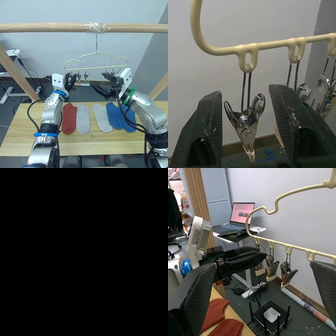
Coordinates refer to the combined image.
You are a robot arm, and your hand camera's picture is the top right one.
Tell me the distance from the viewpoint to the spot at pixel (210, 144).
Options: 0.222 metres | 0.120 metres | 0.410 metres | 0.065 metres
0.065 metres
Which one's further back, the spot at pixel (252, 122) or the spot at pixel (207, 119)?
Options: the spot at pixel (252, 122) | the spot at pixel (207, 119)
the spot at pixel (252, 122)
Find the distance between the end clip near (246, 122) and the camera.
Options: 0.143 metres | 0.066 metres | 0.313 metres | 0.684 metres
0.143 metres
